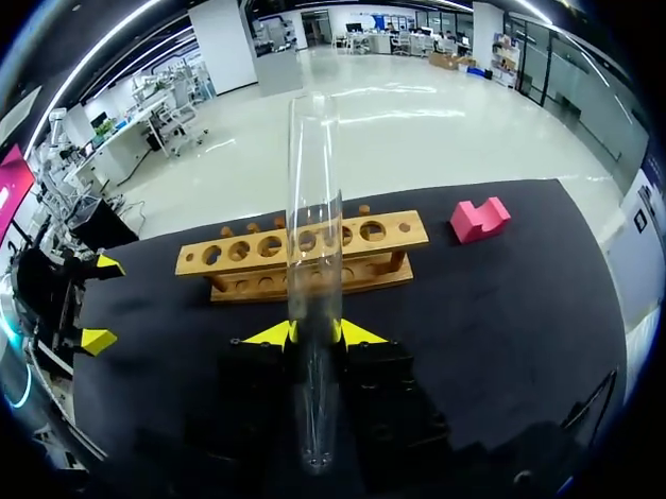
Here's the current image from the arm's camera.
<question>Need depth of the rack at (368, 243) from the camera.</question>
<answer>Around 18.0 cm</answer>
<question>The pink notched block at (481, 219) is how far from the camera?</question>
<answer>Around 24.7 cm</answer>
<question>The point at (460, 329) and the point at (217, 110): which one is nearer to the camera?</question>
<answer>The point at (460, 329)</answer>
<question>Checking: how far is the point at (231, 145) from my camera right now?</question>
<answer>Around 204.0 cm</answer>
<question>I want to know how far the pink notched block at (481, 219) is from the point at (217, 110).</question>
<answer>Around 409.3 cm</answer>
